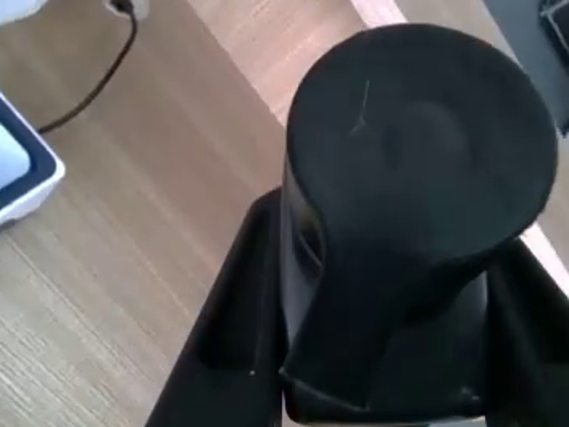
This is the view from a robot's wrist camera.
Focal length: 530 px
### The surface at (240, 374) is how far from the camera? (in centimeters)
7.9

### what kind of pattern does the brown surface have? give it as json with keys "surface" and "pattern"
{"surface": "light brown", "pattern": "wood grain streaks"}

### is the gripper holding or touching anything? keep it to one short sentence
it looks like a black, round-topped object is between the dark jaws, though it's hard to tell if they're actually gripping it.

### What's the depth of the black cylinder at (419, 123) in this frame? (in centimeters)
6.3

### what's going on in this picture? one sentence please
a close-up, slightly blurry view looks down past a big black round-topped object toward a light brown surface, with a white and blue item and a dark cable off to the left.

